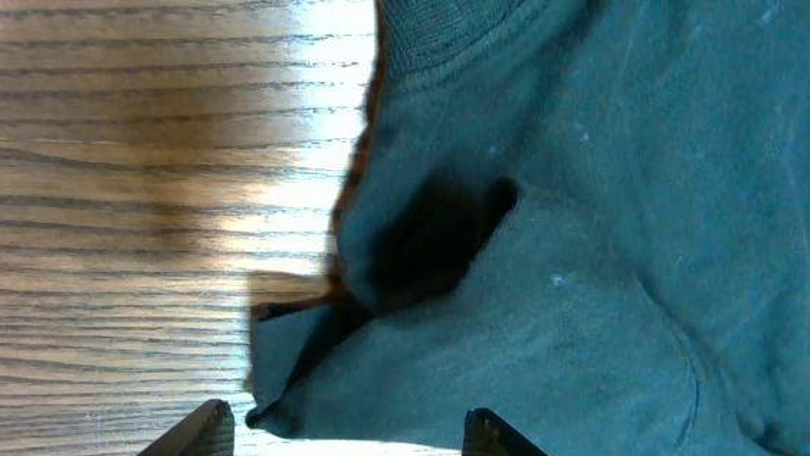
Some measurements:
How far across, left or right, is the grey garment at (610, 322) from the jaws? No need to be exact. right: 8 cm
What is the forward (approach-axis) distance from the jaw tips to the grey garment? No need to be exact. 5 cm
